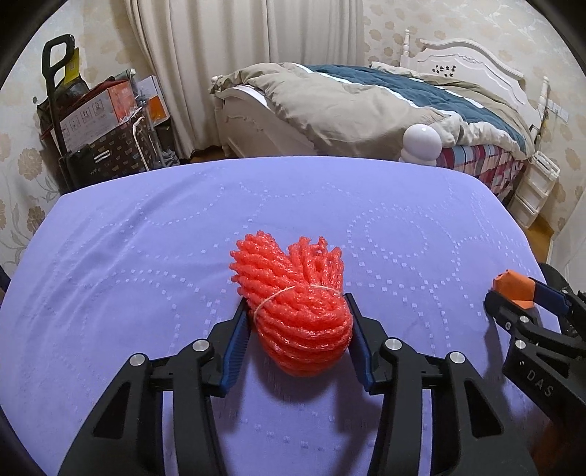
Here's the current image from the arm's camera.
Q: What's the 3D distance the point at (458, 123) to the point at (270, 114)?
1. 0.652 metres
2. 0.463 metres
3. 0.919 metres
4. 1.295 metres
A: 2. 0.463 metres
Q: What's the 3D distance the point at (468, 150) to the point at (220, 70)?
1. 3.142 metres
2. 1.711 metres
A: 2. 1.711 metres
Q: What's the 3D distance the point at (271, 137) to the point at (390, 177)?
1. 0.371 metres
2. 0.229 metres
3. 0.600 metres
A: 3. 0.600 metres
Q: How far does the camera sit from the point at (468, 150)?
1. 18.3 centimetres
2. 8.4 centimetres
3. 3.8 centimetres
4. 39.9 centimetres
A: 4. 39.9 centimetres
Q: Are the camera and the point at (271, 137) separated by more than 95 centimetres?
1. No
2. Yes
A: 1. No
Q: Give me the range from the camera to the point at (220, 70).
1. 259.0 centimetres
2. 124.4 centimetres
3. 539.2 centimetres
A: 2. 124.4 centimetres
